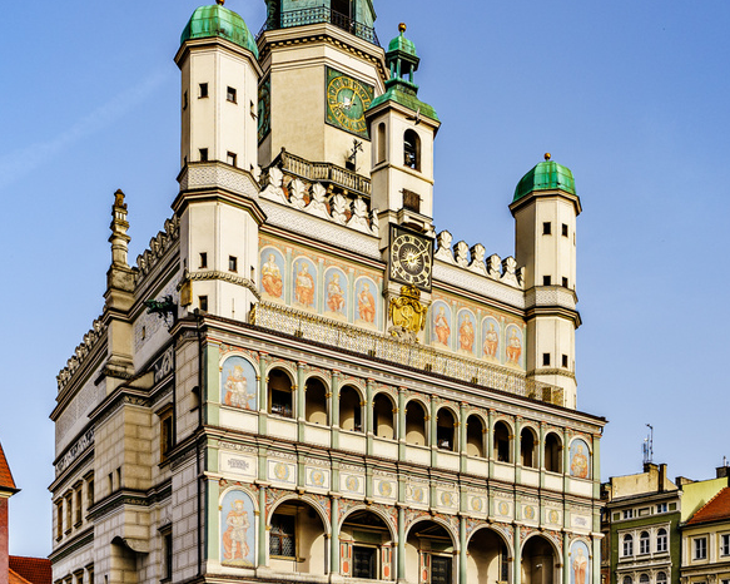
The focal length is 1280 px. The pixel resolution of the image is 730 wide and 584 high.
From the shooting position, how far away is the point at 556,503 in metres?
54.6

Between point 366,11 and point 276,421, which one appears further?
point 366,11

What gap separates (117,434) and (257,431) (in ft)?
35.3

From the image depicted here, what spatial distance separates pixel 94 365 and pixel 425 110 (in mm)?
19081

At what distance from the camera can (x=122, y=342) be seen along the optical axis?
54.9 meters

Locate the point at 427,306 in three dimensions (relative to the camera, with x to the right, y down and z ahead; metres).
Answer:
(2.54, 0.55, 52.47)

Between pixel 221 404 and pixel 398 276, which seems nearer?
pixel 221 404

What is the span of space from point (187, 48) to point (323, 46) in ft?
33.9

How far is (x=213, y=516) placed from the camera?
4190 centimetres

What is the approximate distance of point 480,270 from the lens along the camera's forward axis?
180 feet

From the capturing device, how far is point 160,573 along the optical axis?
47.1m

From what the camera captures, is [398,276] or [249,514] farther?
[398,276]

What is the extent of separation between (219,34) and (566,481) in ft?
78.1

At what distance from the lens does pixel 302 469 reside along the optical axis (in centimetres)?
4495

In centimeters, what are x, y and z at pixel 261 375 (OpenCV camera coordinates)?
(-355, 281, 4397)

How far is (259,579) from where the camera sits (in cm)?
4273

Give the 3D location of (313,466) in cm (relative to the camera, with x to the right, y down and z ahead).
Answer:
(-180, 605, 4530)

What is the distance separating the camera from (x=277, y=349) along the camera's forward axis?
4457cm

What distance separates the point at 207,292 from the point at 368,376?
7006 mm

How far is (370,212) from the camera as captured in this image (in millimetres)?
52064

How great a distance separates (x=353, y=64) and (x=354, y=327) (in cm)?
1385
